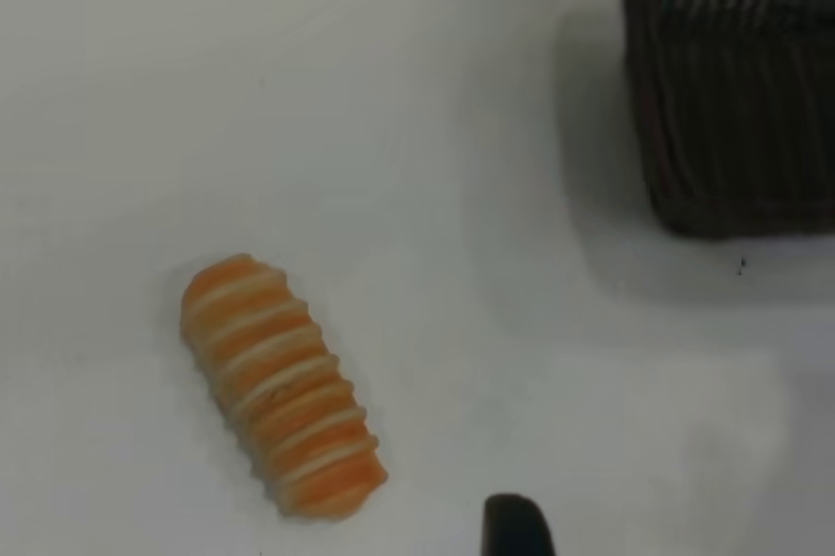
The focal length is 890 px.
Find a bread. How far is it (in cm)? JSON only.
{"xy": [282, 387], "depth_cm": 43.9}
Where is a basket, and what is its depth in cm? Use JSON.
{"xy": [740, 117], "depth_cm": 55.8}
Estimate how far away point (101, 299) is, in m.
0.487
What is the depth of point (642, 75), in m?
0.508
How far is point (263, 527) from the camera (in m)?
0.457
